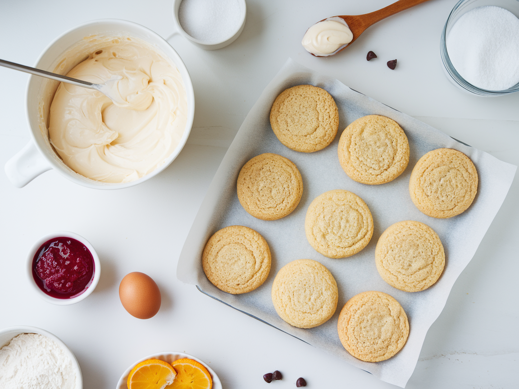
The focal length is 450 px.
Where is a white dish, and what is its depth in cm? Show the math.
Location: (47, 89)
Edges: (10, 179), (148, 28)
Size in the image = √((148 - 10)² + (179 - 28)²) = 205 px
Physical size ≈ 19.5 cm
Distance = focal length × physical size / size in the image = 450 × 19.5 / 205 = 42.8 cm
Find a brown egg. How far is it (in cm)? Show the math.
Location: (139, 295)
Edges: (128, 273), (151, 317)
Size in the image = √((151 - 128)² + (317 - 273)²) = 50 px
Physical size ≈ 5.6 cm
Distance = focal length × physical size / size in the image = 450 × 5.6 / 50 = 50.4 cm
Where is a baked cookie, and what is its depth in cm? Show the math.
Location: (374, 150)
Edges: (338, 152), (408, 147)
Size in the image = √((408 - 338)² + (152 - 147)²) = 70 px
Physical size ≈ 8.1 cm
Distance = focal length × physical size / size in the image = 450 × 8.1 / 70 = 52.1 cm
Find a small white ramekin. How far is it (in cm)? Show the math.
Location: (50, 297)
Edges: (33, 244), (91, 292)
Size in the image = √((91 - 33)² + (292 - 244)²) = 75 px
Physical size ≈ 8.5 cm
Distance = focal length × physical size / size in the image = 450 × 8.5 / 75 = 51.0 cm
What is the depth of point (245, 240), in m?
0.519
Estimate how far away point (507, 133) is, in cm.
53.4
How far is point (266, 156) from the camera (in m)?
0.522
